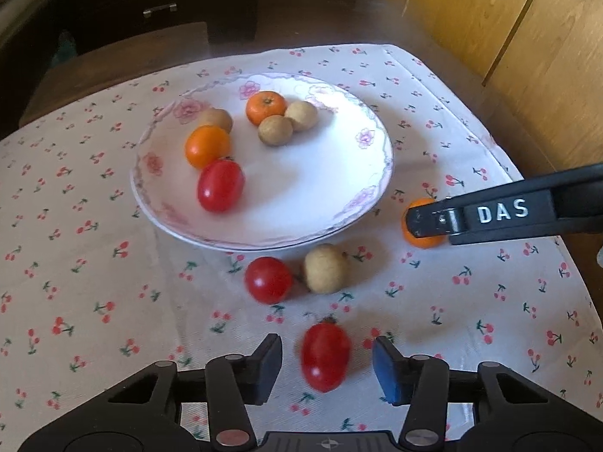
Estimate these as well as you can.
If the cherry-print cloth near 73,288 were shoved to the left across the picture, would it head toward the middle or the edge?
The edge.
Scanning the photo bottom row first and moving up, which gets encountered later, the oval red tomato near 326,357 or the tan longan?
The tan longan.
